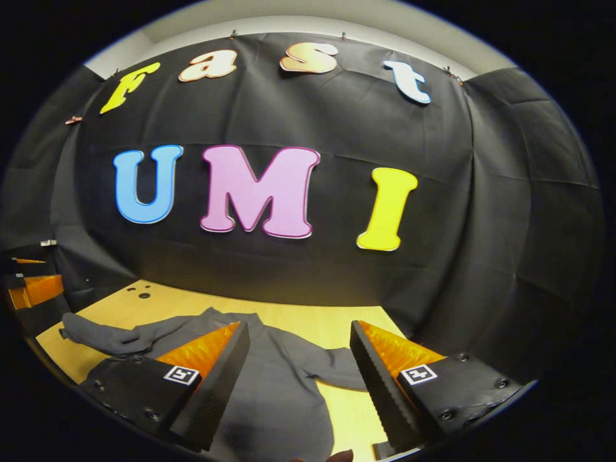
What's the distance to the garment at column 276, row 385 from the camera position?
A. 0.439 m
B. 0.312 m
B. 0.312 m
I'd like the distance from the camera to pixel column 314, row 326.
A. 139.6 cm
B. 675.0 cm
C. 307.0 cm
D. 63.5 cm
D. 63.5 cm
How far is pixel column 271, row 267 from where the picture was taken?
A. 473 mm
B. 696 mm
B. 696 mm
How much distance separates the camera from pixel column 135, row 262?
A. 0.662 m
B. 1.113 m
A. 0.662 m
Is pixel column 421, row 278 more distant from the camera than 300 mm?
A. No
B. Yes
B. Yes
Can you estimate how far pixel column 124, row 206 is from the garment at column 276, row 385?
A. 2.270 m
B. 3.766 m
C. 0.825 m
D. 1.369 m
C. 0.825 m
